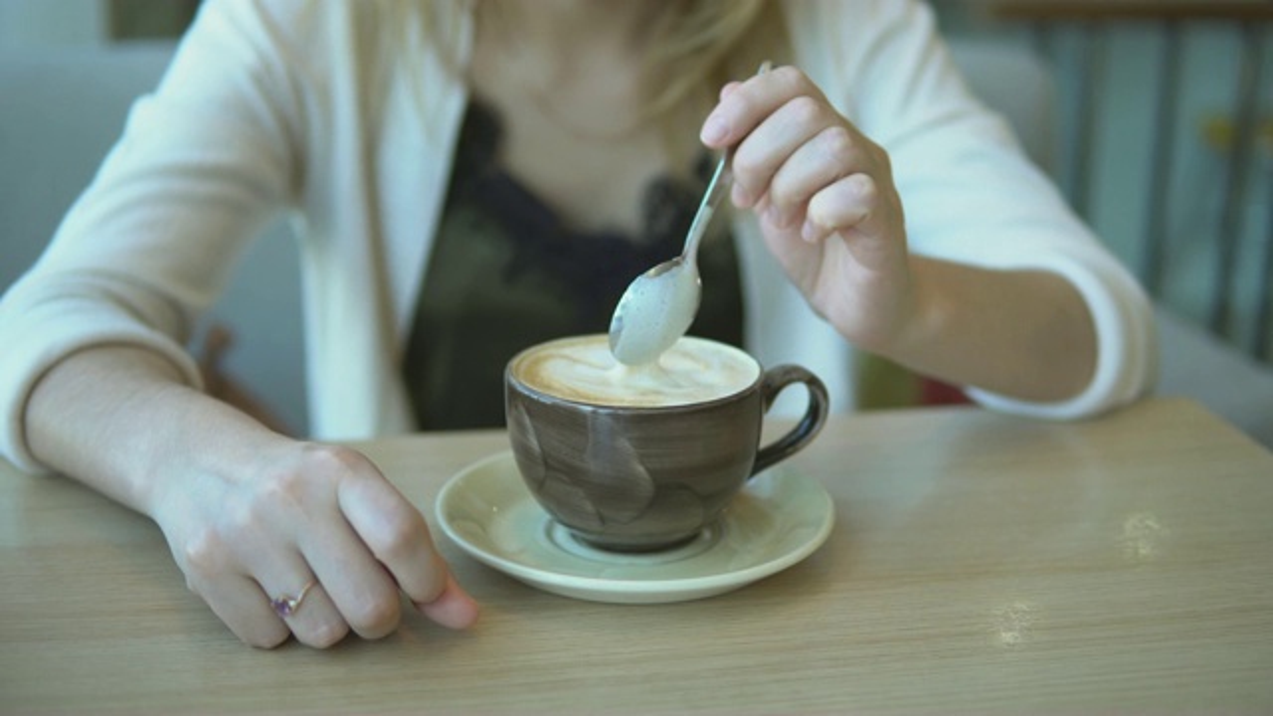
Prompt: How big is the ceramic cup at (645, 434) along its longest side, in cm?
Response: around 12.0 cm

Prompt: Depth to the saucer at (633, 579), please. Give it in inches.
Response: Looks like 27.6 in.

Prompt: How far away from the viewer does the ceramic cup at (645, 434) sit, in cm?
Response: I'd say 68.5 cm.

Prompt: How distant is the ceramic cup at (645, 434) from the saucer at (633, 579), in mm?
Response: roughly 59 mm

